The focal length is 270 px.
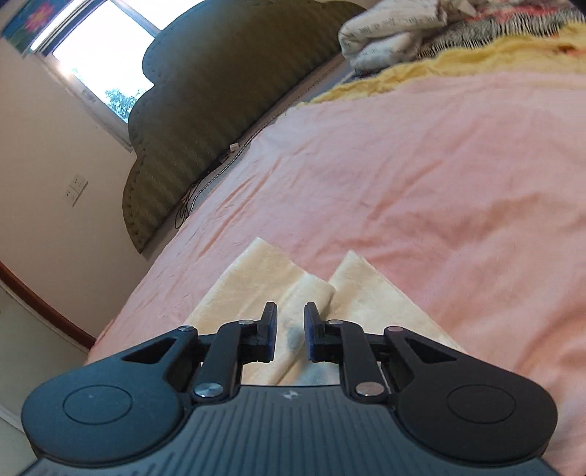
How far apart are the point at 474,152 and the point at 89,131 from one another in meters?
1.50

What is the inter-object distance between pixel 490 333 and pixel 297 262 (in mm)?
152

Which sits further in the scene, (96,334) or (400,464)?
(96,334)

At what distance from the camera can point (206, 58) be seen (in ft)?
3.38

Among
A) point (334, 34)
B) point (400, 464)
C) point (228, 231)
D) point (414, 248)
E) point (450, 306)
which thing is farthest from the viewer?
point (334, 34)

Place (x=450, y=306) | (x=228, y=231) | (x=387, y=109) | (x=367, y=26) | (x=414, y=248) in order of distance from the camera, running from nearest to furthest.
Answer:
(x=450, y=306)
(x=414, y=248)
(x=387, y=109)
(x=228, y=231)
(x=367, y=26)

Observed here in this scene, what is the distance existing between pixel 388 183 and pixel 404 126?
85mm

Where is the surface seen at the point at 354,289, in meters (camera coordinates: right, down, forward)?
(0.038, 0.026, 0.161)

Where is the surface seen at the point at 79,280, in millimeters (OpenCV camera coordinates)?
(-1165, 190, 1171)

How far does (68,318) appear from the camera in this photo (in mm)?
1185

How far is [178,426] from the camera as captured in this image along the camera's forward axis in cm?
4.3

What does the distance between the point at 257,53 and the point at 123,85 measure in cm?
70.1

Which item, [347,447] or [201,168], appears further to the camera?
[201,168]

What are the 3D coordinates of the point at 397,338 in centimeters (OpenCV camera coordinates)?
(3.4, 3.0, 8.0)

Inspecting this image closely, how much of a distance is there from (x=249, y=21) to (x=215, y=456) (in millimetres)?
1537

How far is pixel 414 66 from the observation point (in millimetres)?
341

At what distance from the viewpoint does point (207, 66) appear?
104.9 centimetres

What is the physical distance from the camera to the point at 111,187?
112.2cm

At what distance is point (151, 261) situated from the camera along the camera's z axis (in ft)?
4.26

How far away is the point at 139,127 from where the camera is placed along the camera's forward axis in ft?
3.43

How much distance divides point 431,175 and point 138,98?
141.8 centimetres

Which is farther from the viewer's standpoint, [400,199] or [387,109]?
[387,109]

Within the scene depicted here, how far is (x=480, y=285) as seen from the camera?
10.6 cm
